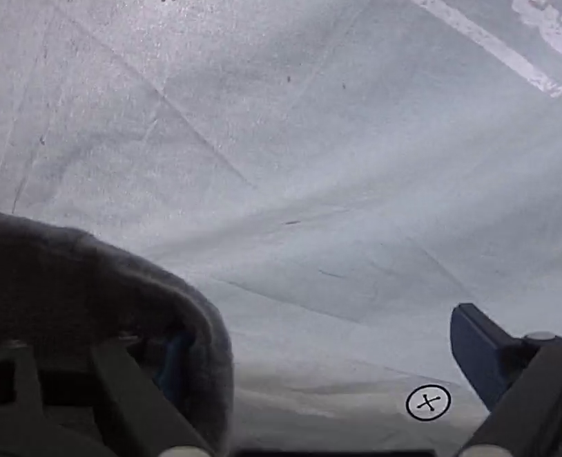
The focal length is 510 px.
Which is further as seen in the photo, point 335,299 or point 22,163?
point 335,299

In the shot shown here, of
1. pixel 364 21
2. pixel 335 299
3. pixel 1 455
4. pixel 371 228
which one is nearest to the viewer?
pixel 1 455

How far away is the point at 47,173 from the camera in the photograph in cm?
21.2

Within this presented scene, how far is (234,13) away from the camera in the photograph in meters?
0.171

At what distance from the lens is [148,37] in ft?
0.583

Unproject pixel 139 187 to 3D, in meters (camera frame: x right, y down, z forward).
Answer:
(-0.060, -0.017, 0.214)

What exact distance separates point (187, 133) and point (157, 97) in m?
0.019

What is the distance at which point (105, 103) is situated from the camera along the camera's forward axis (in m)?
0.193

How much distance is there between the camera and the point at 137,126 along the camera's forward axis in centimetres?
19.7

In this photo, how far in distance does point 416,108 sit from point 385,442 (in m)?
0.206

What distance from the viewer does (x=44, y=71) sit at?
0.187 m

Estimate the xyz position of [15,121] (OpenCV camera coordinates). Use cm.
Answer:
(-11.7, -4.3, 19.9)

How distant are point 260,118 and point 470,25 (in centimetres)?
8.6

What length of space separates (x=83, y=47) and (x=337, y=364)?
206 millimetres

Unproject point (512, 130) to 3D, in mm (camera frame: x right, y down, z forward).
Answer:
(93, -39, 190)

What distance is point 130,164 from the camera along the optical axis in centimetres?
20.7

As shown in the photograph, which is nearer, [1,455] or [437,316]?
[1,455]

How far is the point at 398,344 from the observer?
0.269m

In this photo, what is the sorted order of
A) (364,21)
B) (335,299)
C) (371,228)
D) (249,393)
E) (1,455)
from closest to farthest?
(1,455) → (364,21) → (371,228) → (335,299) → (249,393)

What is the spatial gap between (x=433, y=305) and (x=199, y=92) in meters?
0.155

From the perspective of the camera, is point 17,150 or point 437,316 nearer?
point 17,150

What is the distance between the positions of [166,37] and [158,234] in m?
0.090

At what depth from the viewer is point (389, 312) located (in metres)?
0.256
